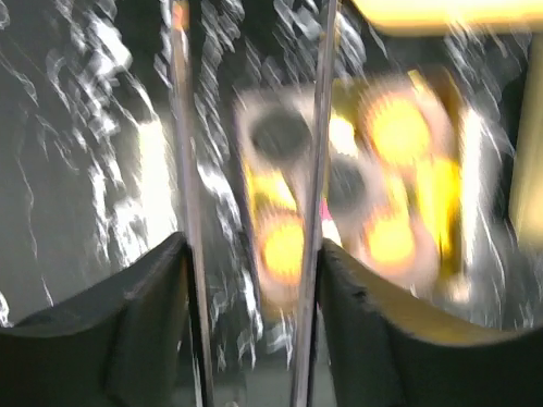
What's the distance between the spot at (x=375, y=71) and the tin located at (x=356, y=188) (inches)? 4.0 inches
For this image, determine the depth of the spot at (x=162, y=65). Measure in inches. 13.4 inches
From this vantage point, how far off is the spot at (x=476, y=292) (inches)? 16.1 inches
whats closer to the camera the spot at (x=105, y=311) or the spot at (x=90, y=244) The spot at (x=105, y=311)
Depth to the tin located at (x=356, y=188), please. Measure in inches. 14.0 inches
